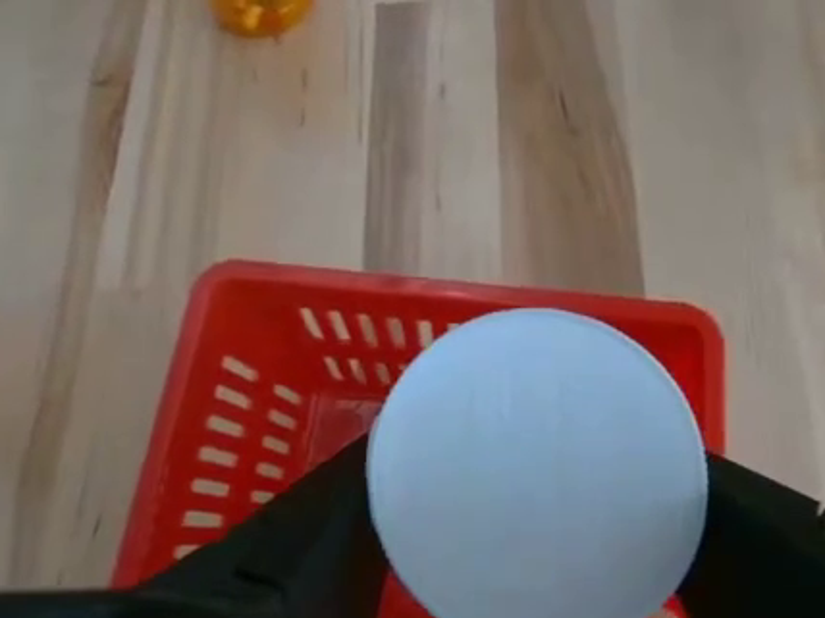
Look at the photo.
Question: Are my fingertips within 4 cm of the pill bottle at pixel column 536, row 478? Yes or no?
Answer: Yes

